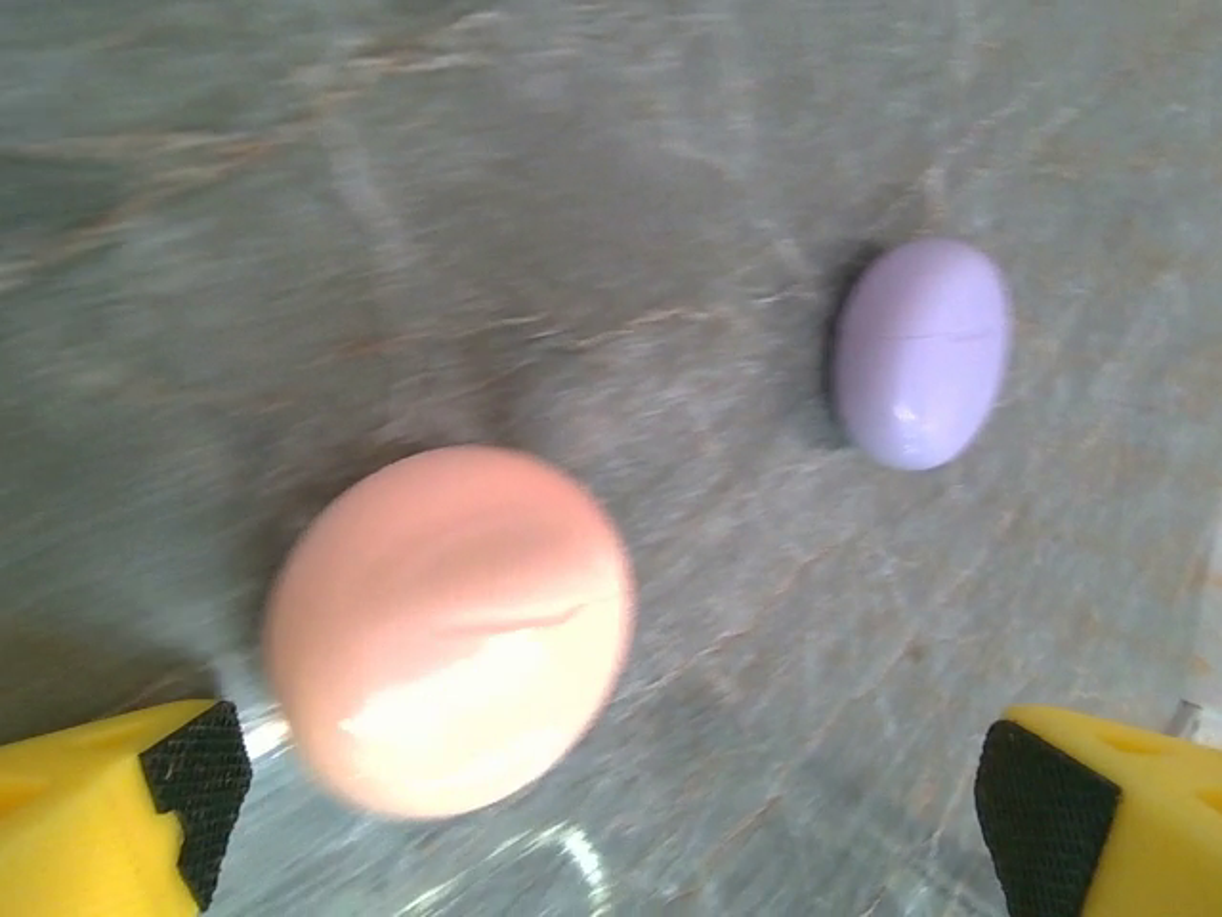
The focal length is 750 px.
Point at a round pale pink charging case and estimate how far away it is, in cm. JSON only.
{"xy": [447, 639], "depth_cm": 8.7}
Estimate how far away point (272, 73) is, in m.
0.08
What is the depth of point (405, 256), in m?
0.10
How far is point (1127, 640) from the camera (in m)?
0.38
